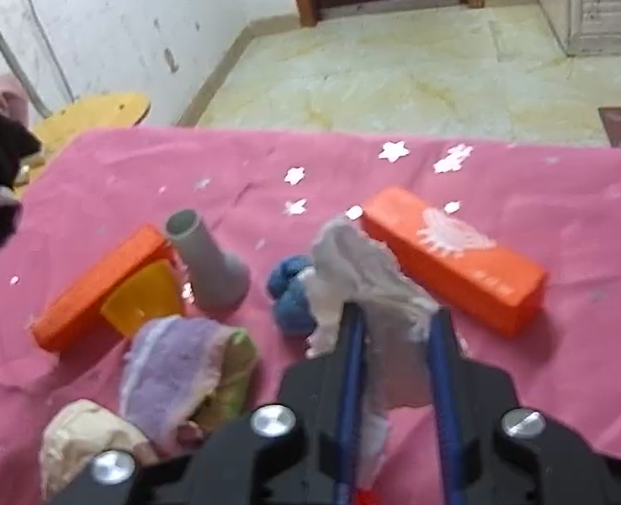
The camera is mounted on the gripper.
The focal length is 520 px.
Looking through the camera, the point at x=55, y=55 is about 125.3 cm away.
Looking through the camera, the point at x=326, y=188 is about 29.6 cm away.
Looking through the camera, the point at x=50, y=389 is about 24.4 cm away.
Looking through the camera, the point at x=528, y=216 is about 24.0 cm away.
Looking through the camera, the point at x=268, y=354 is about 22.9 cm away.
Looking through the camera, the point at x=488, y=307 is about 20.0 cm away.
